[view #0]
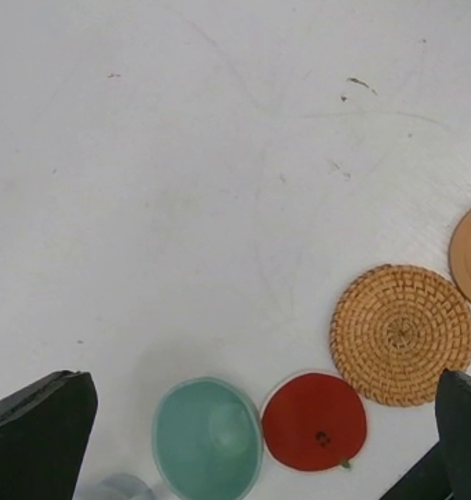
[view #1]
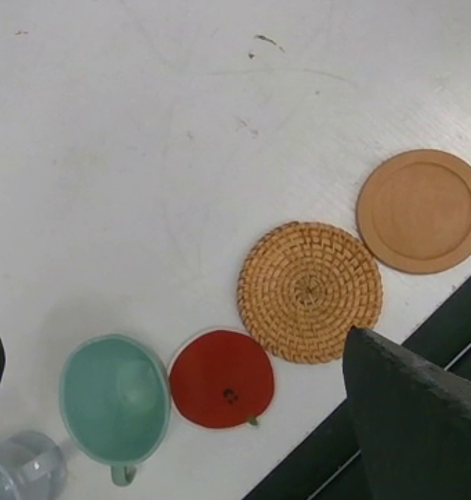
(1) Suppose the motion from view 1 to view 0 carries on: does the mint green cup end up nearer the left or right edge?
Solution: right
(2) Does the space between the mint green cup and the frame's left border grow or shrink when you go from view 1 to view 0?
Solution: grow
